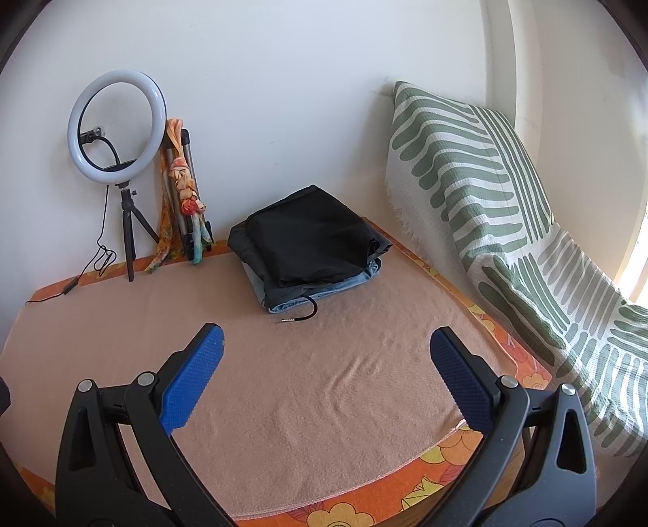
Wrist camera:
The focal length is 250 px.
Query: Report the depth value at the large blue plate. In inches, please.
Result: Not visible.
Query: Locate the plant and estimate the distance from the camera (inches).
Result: Not in frame.
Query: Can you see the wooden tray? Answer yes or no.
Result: No.
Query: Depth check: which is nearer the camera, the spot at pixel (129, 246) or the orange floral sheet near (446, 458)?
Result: The orange floral sheet near (446, 458).
